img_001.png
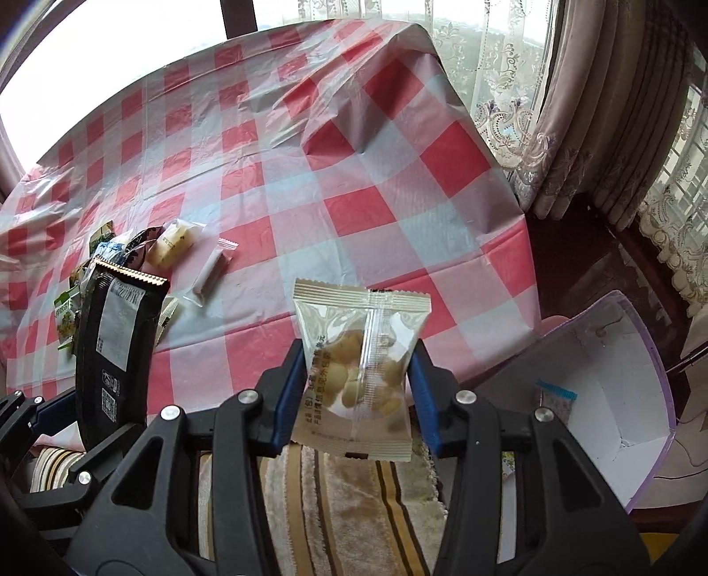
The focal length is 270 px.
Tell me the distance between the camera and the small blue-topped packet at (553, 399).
Approximately 25.3cm
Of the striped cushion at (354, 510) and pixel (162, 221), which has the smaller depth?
The striped cushion at (354, 510)
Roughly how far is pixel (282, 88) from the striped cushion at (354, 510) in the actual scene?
Approximately 49.1cm
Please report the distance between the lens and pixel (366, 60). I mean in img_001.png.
Approximately 23.8cm
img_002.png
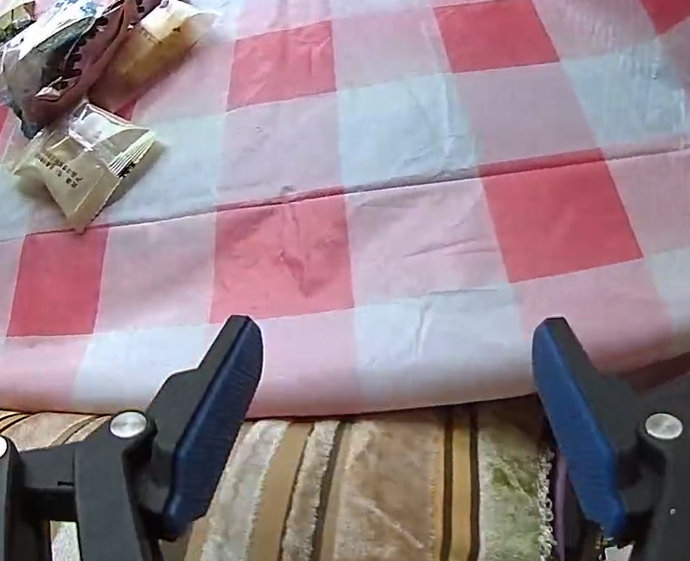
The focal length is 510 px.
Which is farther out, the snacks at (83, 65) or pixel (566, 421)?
The snacks at (83, 65)
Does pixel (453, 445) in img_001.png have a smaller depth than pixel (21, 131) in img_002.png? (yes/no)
Yes
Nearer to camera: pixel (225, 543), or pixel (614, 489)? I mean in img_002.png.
Pixel (614, 489)
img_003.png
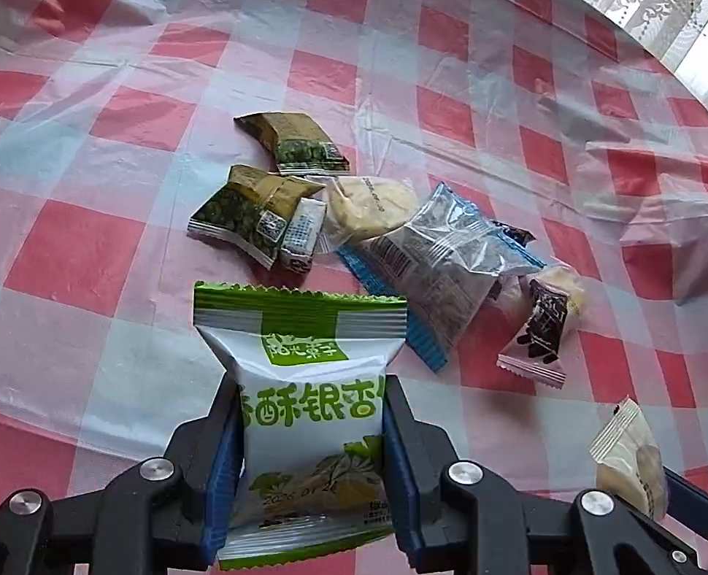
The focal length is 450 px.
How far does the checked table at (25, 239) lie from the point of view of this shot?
Approximately 17.0cm
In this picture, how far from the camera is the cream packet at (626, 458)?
Approximately 15.3cm
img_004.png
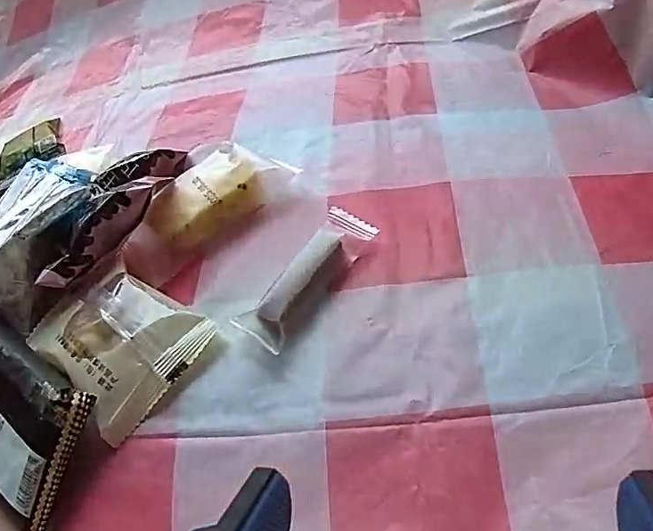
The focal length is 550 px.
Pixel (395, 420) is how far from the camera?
Approximately 17.8cm
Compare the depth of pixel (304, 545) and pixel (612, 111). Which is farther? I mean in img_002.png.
Pixel (612, 111)
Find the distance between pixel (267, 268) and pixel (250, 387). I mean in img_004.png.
Approximately 5.5cm
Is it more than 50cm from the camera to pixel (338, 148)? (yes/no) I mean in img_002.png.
No
